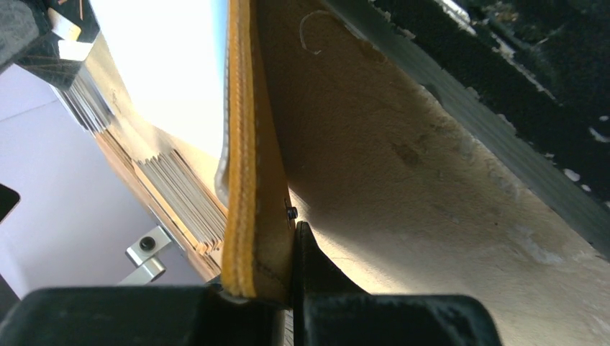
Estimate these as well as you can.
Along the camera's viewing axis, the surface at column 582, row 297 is 7.3 cm out.
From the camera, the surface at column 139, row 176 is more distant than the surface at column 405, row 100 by 18.6 cm.
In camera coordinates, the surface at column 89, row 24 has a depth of 11.6 cm.
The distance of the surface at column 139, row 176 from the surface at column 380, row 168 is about 23.5 cm.
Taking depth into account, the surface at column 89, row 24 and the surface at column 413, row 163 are 12.9 cm apart.
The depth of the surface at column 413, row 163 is 8.6 cm.
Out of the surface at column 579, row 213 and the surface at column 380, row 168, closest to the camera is the surface at column 579, row 213.
